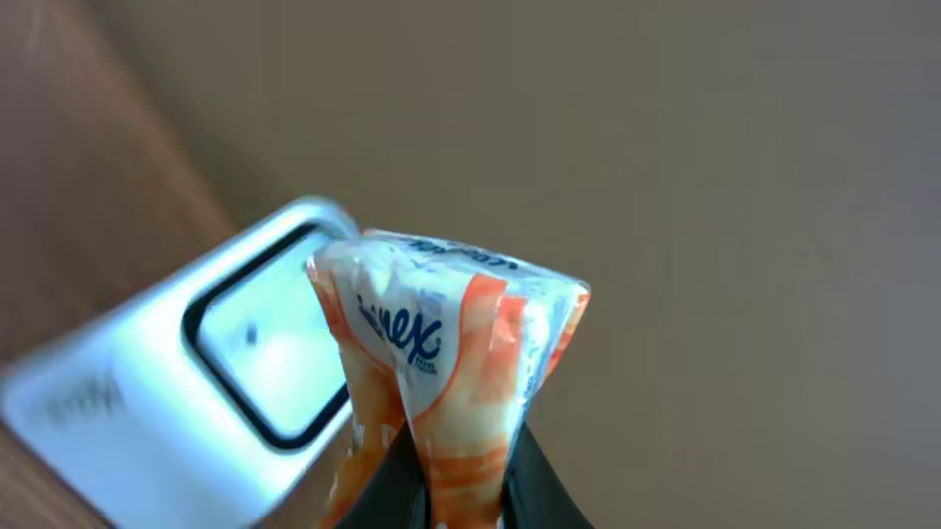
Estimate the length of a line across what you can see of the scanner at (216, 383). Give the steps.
Actual size ≈ 9.2 cm
Opposite edges: (158, 284), (283, 497)
Size in the image = √((283 - 158)² + (497 - 284)²) = 247 px
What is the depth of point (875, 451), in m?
0.287
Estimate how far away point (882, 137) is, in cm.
21.2
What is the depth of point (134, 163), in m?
0.249
